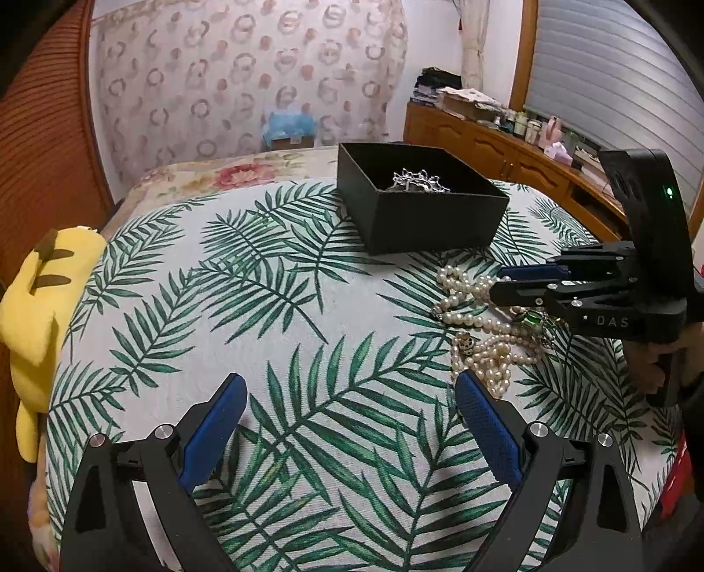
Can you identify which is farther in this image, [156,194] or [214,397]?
[156,194]

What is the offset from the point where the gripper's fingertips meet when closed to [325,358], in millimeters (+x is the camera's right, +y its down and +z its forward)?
(-15, -1, 21)

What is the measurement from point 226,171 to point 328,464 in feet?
4.121

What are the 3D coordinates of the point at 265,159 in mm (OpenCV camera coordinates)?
(-415, -669, 1124)

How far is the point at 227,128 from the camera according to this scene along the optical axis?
1.533 metres

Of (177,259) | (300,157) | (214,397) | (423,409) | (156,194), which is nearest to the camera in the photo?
(214,397)

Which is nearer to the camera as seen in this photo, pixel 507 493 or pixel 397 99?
pixel 507 493

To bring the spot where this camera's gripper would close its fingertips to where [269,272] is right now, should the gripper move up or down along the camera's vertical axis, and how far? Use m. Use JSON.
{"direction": "up", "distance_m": 0.055}

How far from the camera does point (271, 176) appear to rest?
0.995 metres

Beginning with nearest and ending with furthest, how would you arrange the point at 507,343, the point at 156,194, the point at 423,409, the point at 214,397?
the point at 214,397
the point at 423,409
the point at 507,343
the point at 156,194

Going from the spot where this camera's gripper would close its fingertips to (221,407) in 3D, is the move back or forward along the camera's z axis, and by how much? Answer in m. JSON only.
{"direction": "back", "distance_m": 0.041}

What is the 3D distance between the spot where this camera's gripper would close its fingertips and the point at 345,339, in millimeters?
33

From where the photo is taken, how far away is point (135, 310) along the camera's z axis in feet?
0.525

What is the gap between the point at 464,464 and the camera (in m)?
0.112

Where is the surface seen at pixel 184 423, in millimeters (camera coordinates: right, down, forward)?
(-58, 43, 73)

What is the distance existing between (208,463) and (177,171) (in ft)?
4.477

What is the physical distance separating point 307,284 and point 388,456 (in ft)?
0.407

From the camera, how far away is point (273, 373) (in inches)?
5.58

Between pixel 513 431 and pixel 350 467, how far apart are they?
7.7cm

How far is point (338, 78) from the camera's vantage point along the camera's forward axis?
1.526 m

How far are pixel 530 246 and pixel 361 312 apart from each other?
223 mm

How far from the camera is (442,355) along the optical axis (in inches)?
6.19

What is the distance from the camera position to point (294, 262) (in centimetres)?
20.4

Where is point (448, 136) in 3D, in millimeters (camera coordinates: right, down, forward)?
(684, -1153, 1579)

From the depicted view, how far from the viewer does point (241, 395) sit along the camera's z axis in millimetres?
110

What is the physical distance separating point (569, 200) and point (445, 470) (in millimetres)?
1419

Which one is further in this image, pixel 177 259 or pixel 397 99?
pixel 397 99
